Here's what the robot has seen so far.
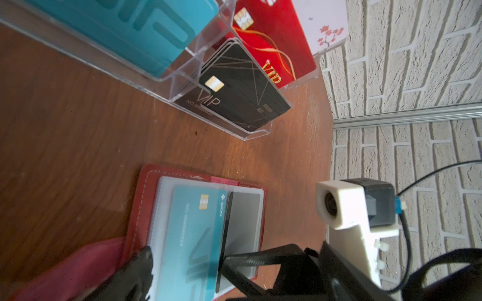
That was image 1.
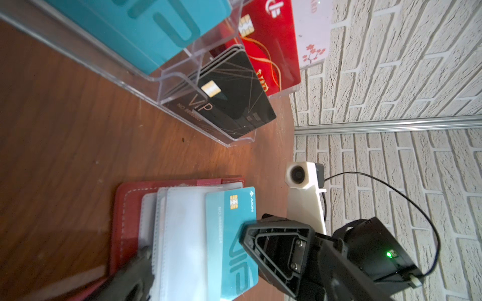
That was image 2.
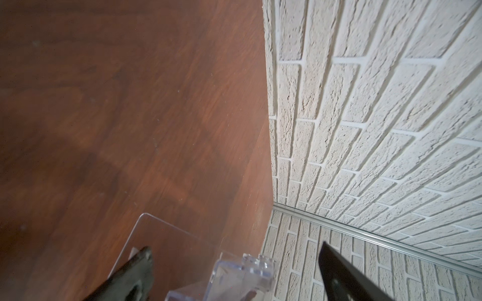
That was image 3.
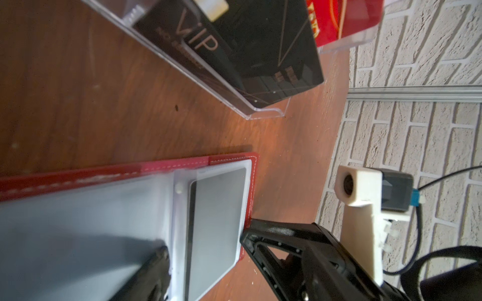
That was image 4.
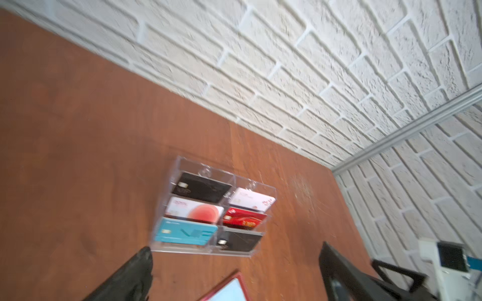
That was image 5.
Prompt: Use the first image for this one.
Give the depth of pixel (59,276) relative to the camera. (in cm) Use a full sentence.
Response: Relative to the camera, pixel (59,276) sits at a depth of 7.4 cm.

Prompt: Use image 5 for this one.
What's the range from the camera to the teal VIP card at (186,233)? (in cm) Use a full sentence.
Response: The camera sees the teal VIP card at (186,233) at a depth of 26.6 cm.

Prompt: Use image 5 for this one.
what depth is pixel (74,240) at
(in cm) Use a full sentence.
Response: As far as I can tell, pixel (74,240) is 21.3 cm from the camera.

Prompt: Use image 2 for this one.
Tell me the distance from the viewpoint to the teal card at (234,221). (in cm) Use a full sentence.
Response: The distance between the lens and the teal card at (234,221) is 14.7 cm.

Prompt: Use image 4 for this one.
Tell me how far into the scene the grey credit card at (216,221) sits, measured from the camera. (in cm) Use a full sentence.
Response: Measured from the camera, the grey credit card at (216,221) is 12.7 cm away.

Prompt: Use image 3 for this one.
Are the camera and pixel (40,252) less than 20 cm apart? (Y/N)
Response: Y.

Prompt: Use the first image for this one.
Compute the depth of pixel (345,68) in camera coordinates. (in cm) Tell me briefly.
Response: In camera coordinates, pixel (345,68) has a depth of 51.7 cm.

